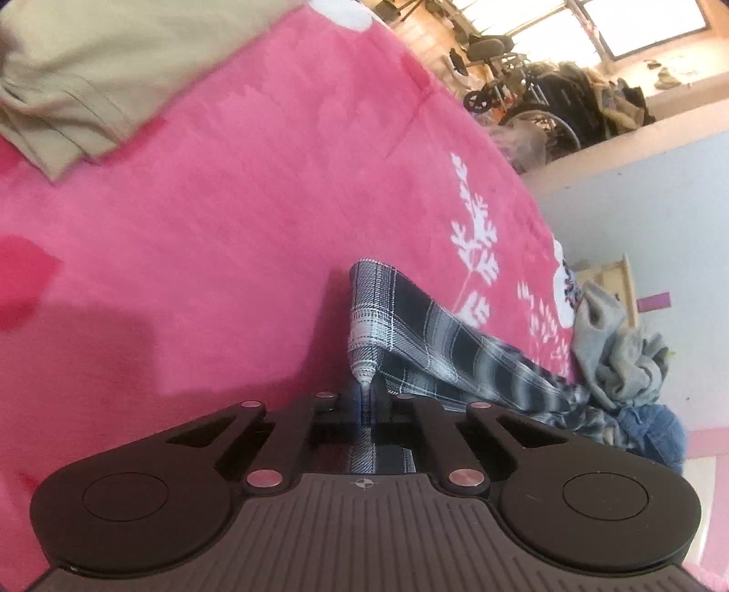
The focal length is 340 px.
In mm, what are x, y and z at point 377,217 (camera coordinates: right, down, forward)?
(7, -57, 225)

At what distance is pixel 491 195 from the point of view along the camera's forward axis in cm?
34.6

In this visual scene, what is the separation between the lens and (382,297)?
6.08 inches

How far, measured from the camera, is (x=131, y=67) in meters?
0.101

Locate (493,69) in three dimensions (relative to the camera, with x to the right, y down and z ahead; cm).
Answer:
(69.4, -127.0, 146.2)

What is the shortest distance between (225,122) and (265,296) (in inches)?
4.04

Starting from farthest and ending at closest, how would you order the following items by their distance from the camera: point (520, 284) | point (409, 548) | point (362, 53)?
point (520, 284)
point (362, 53)
point (409, 548)

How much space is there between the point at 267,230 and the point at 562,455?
6.34 inches

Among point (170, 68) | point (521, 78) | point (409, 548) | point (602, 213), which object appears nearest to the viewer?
point (409, 548)

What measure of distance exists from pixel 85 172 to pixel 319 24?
235 mm

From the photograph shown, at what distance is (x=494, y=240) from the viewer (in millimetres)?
326

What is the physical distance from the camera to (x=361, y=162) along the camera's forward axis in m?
0.226

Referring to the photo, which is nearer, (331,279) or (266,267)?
(266,267)

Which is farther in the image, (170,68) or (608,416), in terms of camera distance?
(608,416)

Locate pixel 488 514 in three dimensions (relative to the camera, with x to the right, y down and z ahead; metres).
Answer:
(0.022, 0.037, 0.049)

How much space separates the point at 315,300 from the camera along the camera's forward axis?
0.182 m

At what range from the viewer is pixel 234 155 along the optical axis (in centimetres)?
16.4

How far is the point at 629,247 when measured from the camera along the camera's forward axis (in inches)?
45.72

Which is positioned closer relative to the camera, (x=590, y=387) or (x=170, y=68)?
(x=170, y=68)

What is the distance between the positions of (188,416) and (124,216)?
9.3 centimetres

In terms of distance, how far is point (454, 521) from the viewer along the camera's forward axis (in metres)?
0.048

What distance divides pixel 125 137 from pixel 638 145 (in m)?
1.628

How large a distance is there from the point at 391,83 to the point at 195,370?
0.942ft
